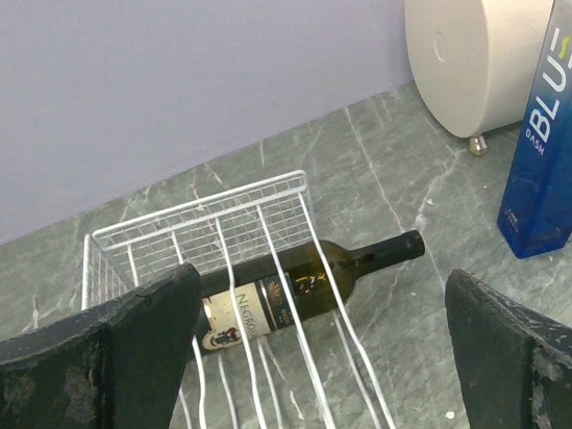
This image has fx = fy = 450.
the table at (468,220) distance from lens: 528 mm
point (471,42) distance to camera: 487 mm
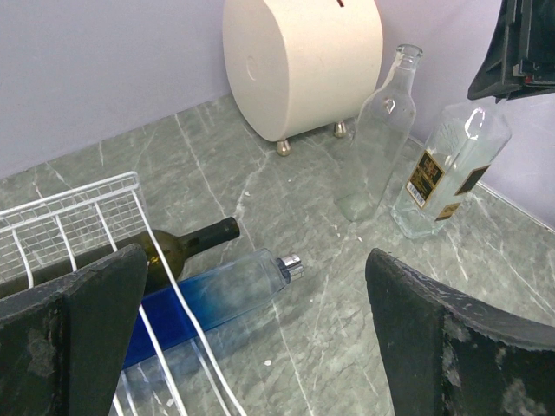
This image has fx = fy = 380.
point (404,396) distance from lens: 107 mm
the square labelled bottle at (450,169) distance to camera: 448 mm
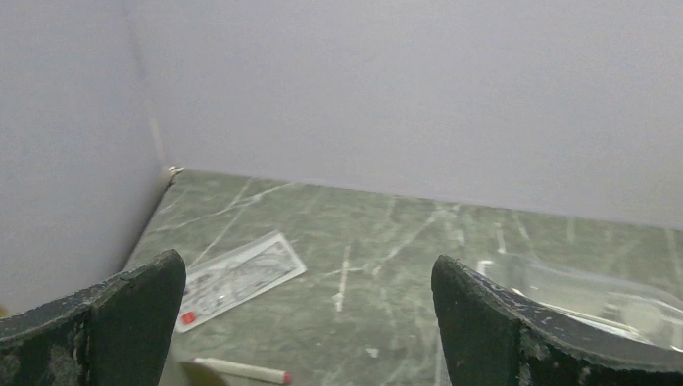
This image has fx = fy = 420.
point (307,303) distance from lens: 518 mm
the white stick at (237,370) distance to camera: 442 mm
